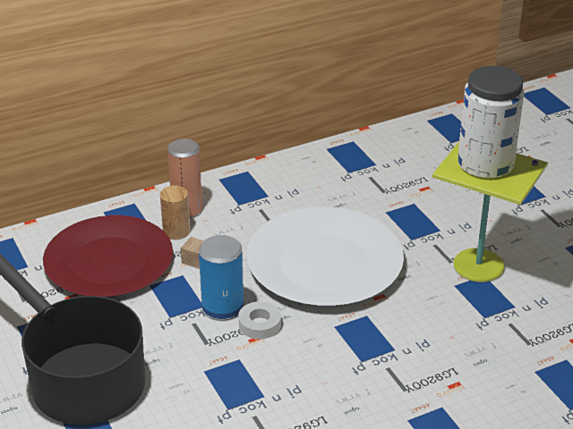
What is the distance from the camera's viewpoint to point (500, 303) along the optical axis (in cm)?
192.9

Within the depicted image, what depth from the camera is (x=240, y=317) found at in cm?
187.3

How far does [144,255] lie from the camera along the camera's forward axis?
2.018 meters

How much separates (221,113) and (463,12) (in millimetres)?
588

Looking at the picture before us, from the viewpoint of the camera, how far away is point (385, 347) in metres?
1.849

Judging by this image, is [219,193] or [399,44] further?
[399,44]

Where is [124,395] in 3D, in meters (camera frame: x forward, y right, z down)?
(1.722, -0.228, 0.255)

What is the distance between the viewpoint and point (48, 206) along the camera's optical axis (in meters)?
2.453

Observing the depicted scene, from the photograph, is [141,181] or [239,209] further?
[141,181]

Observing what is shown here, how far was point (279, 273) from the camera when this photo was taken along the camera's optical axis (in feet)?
6.485

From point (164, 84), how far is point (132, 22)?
6.26 inches

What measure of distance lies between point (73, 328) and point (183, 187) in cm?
35.1

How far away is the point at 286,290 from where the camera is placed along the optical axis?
6.330 ft

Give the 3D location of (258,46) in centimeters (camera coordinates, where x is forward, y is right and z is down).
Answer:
(247.0, -5.7, -34.0)

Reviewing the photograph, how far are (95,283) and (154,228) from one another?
0.156 meters

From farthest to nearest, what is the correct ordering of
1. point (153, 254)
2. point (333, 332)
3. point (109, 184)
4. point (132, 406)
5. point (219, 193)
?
point (109, 184)
point (219, 193)
point (153, 254)
point (333, 332)
point (132, 406)

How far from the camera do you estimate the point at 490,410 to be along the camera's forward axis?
68.70 inches

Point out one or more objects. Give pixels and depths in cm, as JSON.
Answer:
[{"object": "jar", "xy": [491, 121], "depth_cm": 179.2}, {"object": "plate", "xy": [325, 256], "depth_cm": 201.7}]
